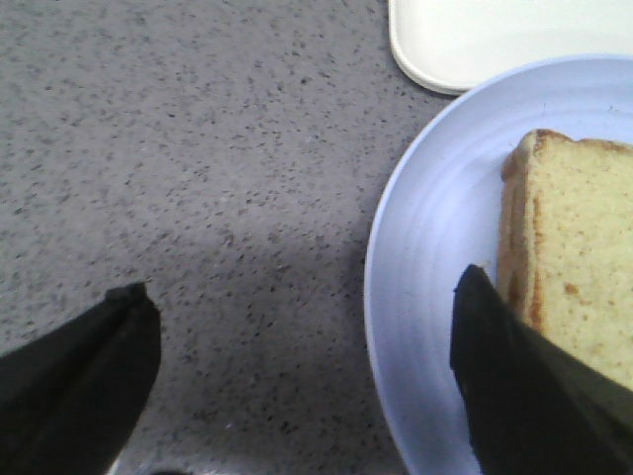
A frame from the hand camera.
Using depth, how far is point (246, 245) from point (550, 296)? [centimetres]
Approx. 12.4 cm.
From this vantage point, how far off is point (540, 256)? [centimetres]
Approx. 17.9 cm.
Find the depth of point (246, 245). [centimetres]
Approx. 21.8 cm.
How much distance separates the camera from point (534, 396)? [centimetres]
Approx. 7.9 cm.
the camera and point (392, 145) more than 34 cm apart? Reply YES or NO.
NO.
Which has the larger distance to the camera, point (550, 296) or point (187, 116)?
Point (187, 116).
